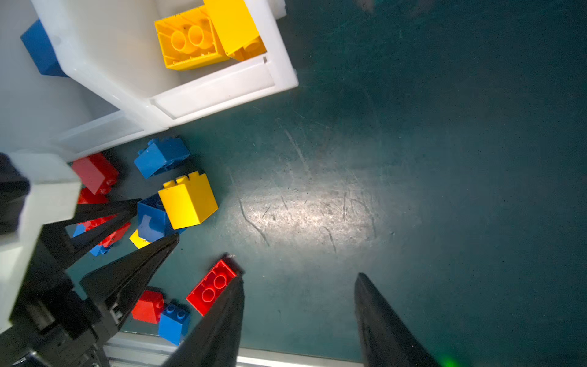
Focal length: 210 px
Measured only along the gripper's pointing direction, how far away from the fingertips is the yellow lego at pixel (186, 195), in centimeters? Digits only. 10.0
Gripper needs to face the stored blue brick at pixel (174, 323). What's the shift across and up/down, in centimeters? left: 14.9 and down: 18.7
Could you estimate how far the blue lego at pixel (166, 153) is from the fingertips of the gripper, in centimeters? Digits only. 16.2
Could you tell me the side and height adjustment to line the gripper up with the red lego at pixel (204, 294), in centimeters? left: 9.5 and down: 12.3
